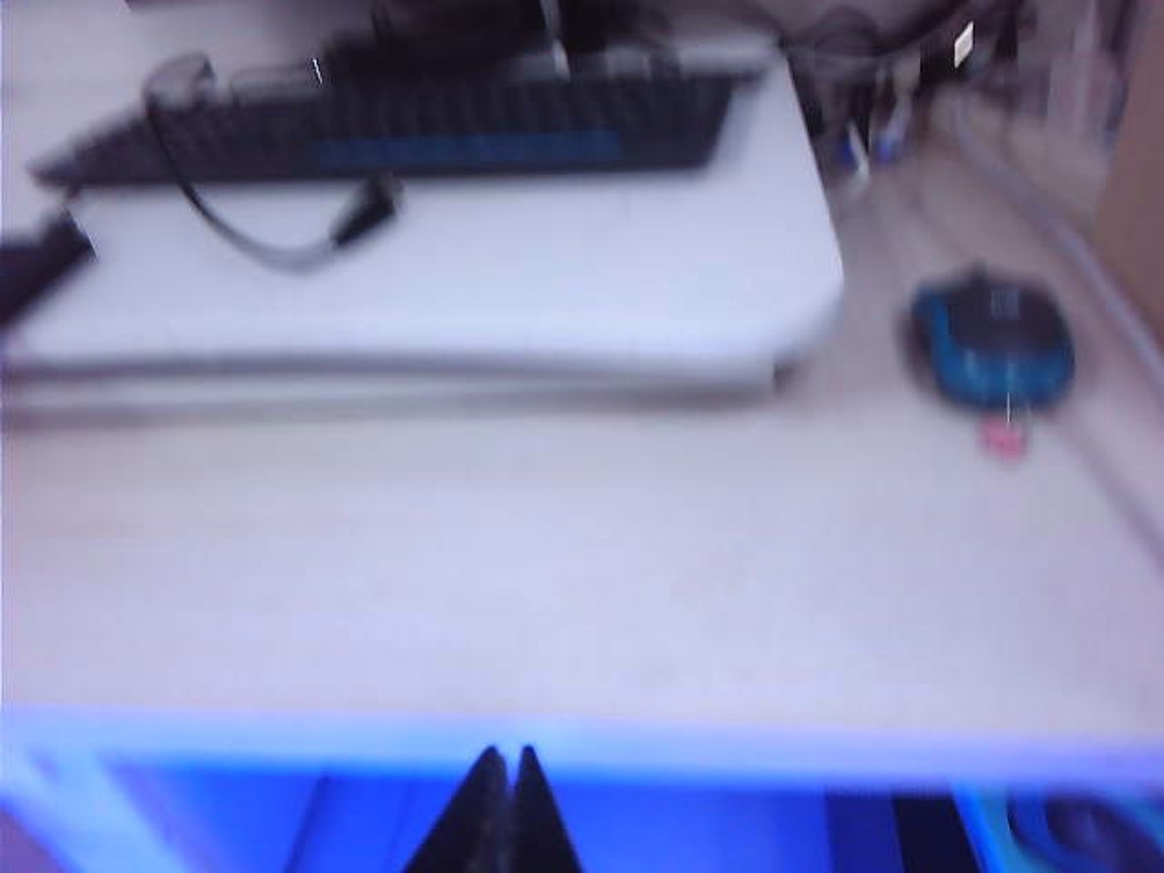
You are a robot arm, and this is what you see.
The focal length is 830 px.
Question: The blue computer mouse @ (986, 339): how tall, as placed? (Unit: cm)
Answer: 3.3 centimeters

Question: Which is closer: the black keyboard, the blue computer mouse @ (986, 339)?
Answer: the blue computer mouse

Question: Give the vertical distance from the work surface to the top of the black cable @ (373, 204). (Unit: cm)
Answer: 7.1 centimeters

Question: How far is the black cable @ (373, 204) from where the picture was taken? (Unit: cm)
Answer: 43.2 centimeters

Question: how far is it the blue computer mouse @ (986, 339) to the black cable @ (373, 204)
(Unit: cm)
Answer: 30.1 centimeters

